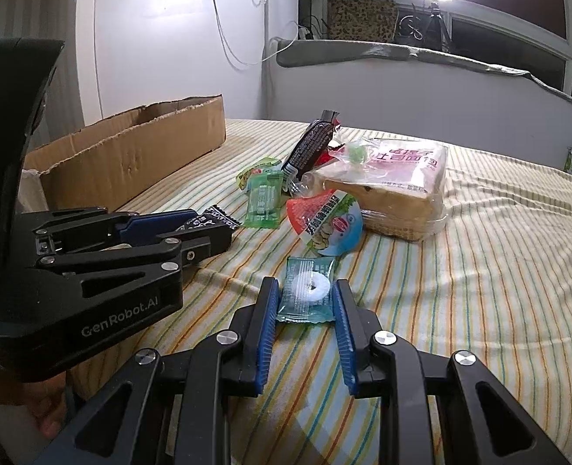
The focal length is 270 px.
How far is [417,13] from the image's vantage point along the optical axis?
0.918m

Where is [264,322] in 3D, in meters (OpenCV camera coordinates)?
(-0.008, 0.031, 0.090)

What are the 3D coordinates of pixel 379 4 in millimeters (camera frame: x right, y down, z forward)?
(464, -1171, 954)

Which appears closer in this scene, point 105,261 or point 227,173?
point 105,261

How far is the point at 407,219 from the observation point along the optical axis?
0.478 ft

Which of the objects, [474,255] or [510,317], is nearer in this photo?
[510,317]

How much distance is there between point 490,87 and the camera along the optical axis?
0.523 m

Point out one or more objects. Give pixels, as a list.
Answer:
- white ring candy [308, 289]

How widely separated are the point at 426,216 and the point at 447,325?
0.217 ft

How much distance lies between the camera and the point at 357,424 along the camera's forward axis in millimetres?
74

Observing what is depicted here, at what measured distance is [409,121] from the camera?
0.688m

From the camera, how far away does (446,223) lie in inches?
6.60

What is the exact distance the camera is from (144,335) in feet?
0.342

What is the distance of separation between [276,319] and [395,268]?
70mm

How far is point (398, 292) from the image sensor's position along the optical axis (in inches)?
4.78

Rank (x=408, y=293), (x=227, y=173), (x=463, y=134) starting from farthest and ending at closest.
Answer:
(x=463, y=134) > (x=227, y=173) > (x=408, y=293)

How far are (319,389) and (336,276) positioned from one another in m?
0.061

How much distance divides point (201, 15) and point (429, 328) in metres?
0.673
